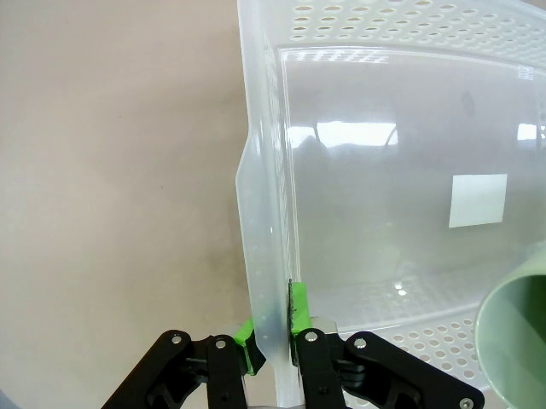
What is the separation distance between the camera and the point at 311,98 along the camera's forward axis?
0.164 m

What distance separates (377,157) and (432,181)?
41 millimetres

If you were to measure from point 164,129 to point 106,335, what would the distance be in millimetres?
179

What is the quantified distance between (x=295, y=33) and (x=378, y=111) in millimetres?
65

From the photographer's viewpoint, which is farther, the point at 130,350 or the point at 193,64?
the point at 130,350

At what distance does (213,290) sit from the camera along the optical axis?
0.202m

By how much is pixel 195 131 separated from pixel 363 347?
0.471ft

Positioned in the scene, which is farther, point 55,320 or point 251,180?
point 55,320

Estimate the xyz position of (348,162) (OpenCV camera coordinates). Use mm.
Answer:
(44, -27, 174)

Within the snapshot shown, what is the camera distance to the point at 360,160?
0.569 feet

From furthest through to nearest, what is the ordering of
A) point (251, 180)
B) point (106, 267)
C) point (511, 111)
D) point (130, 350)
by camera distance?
point (130, 350)
point (106, 267)
point (511, 111)
point (251, 180)

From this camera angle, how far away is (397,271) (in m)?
0.192

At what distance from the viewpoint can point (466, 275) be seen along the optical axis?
0.193m

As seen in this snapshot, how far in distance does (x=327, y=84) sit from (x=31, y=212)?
23.5 cm

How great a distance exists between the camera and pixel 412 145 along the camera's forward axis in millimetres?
170

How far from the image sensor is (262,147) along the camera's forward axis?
9.8 centimetres

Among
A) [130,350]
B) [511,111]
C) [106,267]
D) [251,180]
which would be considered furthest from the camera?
[130,350]

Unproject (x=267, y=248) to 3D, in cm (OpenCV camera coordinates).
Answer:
(-0.2, 1.4, 10.5)

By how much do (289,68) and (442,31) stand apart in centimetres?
8.6

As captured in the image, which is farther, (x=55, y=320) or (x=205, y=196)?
(x=55, y=320)

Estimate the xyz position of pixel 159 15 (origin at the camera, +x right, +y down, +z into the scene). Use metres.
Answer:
(-0.069, -0.118, 0.154)

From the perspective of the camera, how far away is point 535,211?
178 millimetres

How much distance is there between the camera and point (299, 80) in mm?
161
